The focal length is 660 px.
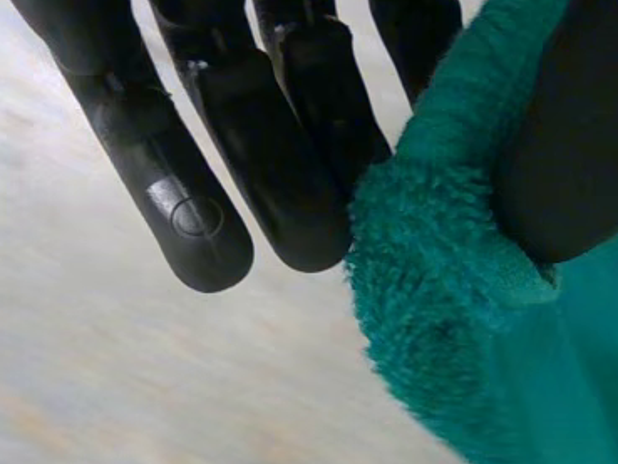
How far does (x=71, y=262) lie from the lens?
62.7cm

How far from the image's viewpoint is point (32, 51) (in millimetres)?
709

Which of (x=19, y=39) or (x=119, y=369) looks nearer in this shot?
(x=119, y=369)

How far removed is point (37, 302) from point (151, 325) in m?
0.111

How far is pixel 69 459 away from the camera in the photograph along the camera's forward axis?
1.864ft

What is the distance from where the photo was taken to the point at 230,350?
0.572 metres

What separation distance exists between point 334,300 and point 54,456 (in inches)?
10.66

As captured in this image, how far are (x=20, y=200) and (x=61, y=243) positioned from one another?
0.064 meters

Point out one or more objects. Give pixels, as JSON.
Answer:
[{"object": "green towel", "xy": [516, 366]}]

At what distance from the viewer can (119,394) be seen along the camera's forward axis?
1.896 feet

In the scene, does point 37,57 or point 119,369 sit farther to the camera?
point 37,57

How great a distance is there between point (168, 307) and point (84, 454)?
0.141 m

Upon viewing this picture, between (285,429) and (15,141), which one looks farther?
(15,141)

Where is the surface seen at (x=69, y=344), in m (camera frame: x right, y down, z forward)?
(-0.209, 0.100, 0.601)

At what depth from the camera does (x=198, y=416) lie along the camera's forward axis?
1.835 ft

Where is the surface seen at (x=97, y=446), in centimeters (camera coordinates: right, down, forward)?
(-17.7, 18.2, 56.7)

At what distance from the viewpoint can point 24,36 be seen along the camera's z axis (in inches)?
28.26

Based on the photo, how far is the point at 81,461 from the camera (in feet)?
1.857
